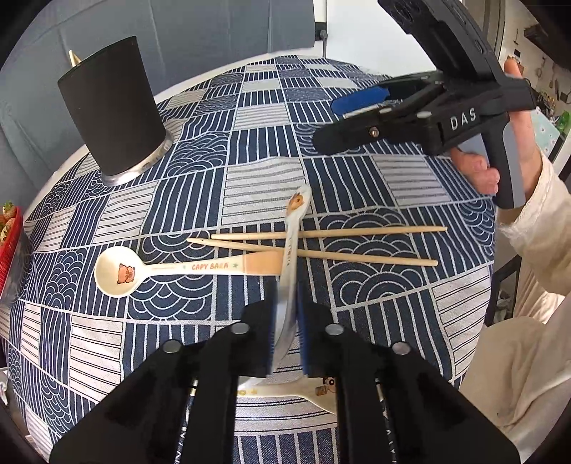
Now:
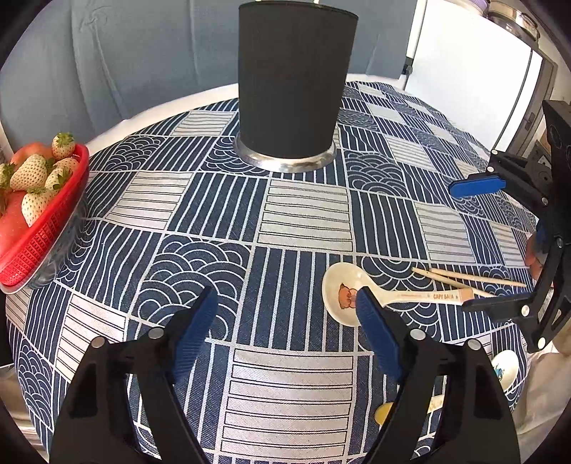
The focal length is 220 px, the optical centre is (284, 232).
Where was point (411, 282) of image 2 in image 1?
[184, 254]
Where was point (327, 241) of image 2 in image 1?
[126, 231]
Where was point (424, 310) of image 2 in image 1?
[191, 282]
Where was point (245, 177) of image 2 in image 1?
[99, 197]
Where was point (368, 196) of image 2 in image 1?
[175, 180]
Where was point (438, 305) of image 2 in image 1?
[216, 276]
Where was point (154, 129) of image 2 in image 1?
[67, 175]
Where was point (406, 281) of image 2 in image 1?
[178, 253]
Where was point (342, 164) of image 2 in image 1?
[169, 157]
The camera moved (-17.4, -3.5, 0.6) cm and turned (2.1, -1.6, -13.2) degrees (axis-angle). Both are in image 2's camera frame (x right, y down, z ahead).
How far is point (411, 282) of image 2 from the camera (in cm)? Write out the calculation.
In image 1: (184, 254)
Lens distortion: too large to triangulate
Depth ≈ 15.0 cm
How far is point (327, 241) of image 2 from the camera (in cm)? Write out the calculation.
In image 1: (126, 231)
Lens distortion: too large to triangulate
Depth ≈ 16.7 cm
